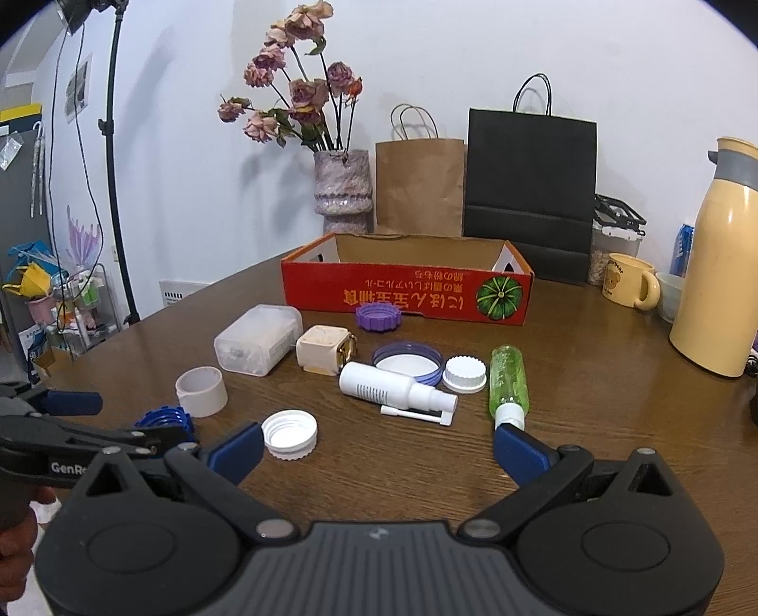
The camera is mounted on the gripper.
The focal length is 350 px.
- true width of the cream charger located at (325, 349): 58 mm.
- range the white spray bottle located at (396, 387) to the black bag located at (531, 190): 519 mm.
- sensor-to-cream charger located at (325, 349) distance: 324 mm.
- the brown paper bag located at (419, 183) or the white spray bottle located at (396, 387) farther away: The brown paper bag.
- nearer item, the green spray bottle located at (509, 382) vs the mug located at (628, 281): The green spray bottle.
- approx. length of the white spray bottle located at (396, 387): 97 mm.
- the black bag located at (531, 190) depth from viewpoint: 578 mm.
